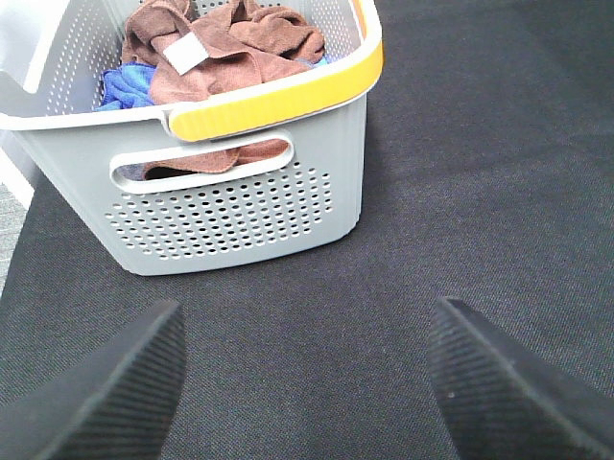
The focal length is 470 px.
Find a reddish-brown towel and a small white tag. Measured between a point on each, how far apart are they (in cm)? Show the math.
Reddish-brown towel: pixel (251, 56), depth ≈ 45.1 cm
Small white tag: pixel (188, 52), depth ≈ 44.7 cm
Gap in the image plane ≈ 5.9 cm
Depth gap = 45.1 - 44.7 = 0.4 cm
Distance = sqrt(gap in the image plane^2 + depth gap^2) = sqrt(5.9^2 + 0.4^2) = 5.9 cm
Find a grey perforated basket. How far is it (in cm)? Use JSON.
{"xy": [229, 216], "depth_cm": 37.1}
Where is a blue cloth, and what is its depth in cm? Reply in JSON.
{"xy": [119, 85], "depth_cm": 48.8}
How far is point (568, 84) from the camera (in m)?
0.55
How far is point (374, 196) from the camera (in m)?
0.47
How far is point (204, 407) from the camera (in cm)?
35.4
